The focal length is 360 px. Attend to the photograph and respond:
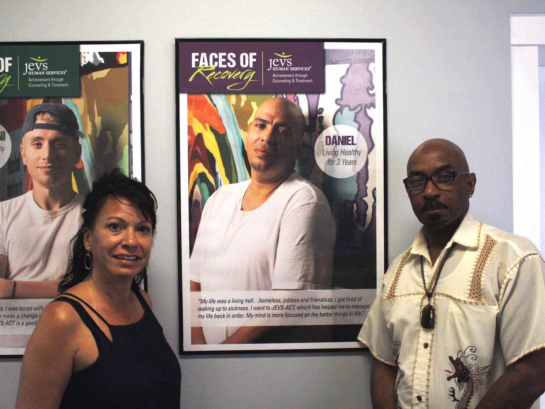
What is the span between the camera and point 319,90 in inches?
62.7

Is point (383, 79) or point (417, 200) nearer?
point (417, 200)

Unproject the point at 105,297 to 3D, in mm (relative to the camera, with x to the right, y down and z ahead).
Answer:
(-541, 302, 1196)

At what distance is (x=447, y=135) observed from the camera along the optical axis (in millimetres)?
1597

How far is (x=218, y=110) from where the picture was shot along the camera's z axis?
160cm

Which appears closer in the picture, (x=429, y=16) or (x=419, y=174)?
(x=419, y=174)

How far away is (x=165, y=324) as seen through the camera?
5.25 feet

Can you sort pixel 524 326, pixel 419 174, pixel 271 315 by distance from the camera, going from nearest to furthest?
1. pixel 524 326
2. pixel 419 174
3. pixel 271 315

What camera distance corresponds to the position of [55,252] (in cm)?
159

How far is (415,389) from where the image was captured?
1.16m

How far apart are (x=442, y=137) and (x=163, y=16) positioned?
134 cm

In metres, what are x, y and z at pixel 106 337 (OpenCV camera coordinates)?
(-0.50, 0.40, 1.12)

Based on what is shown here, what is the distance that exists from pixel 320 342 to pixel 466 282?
70cm

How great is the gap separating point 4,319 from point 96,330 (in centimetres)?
79

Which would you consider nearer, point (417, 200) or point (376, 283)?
point (417, 200)

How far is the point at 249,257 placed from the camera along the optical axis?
1581 millimetres

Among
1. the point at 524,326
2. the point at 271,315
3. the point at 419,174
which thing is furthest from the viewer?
the point at 271,315

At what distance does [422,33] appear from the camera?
1.60 m

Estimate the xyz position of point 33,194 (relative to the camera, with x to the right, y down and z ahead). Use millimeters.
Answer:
(-1033, -44, 1613)

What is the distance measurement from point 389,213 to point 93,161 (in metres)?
1.32

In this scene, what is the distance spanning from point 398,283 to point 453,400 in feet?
1.30

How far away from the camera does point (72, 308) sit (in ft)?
3.62

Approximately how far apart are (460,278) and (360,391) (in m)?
0.75
